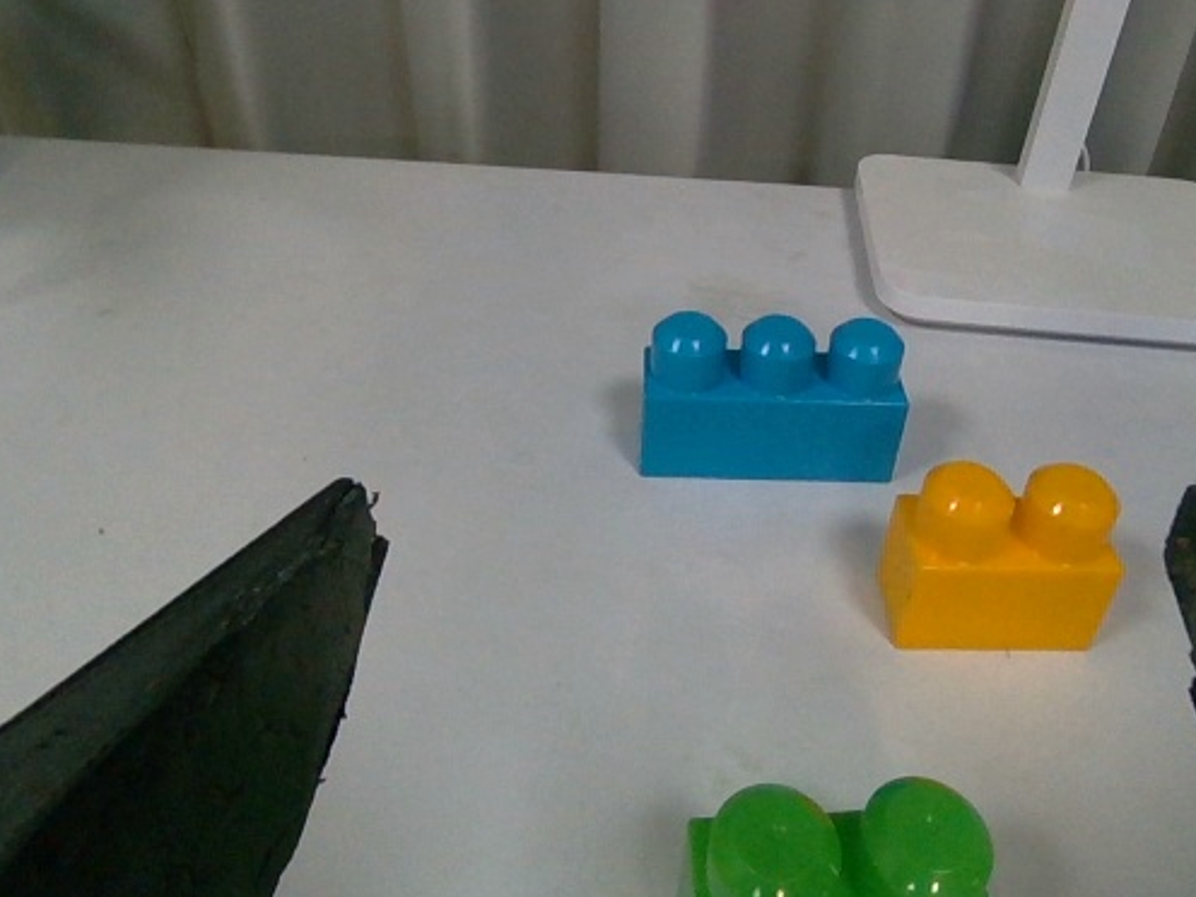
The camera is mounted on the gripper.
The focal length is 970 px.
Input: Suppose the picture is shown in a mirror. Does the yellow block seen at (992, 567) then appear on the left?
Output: yes
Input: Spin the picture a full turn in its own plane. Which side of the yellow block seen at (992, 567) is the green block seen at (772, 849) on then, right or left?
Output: left
